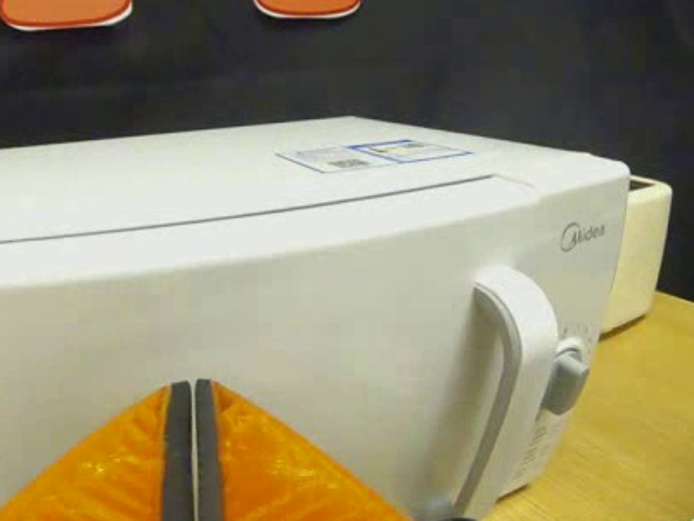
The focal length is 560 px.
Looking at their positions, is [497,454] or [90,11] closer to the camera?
[497,454]

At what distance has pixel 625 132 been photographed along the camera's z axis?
102.9 cm

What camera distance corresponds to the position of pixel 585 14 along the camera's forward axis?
0.90 metres

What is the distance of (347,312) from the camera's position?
0.632 feet

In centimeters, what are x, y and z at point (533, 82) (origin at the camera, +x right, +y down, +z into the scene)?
(33.2, -31.1, 85.7)

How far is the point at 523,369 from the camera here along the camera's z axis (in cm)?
20.0

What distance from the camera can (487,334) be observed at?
231 millimetres

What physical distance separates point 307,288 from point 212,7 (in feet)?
1.74

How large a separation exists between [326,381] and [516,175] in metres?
0.13

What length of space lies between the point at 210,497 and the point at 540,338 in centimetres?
13.6

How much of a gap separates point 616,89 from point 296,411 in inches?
41.78

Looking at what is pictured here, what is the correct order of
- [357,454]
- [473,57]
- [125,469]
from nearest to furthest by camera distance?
[125,469] → [357,454] → [473,57]

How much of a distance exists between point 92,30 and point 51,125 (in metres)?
0.13

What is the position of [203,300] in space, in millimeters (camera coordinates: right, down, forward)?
(-43, 14, 166)

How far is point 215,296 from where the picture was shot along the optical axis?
0.549ft

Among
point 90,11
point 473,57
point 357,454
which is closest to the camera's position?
point 357,454

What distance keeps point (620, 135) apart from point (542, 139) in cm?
26.6

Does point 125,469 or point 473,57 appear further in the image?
point 473,57

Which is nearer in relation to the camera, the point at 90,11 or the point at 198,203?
the point at 198,203

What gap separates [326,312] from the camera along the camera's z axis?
18.9 centimetres

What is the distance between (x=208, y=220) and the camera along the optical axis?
7.29 inches

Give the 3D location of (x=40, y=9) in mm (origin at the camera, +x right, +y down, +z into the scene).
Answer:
(-317, -301, 464)

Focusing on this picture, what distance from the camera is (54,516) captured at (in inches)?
3.83
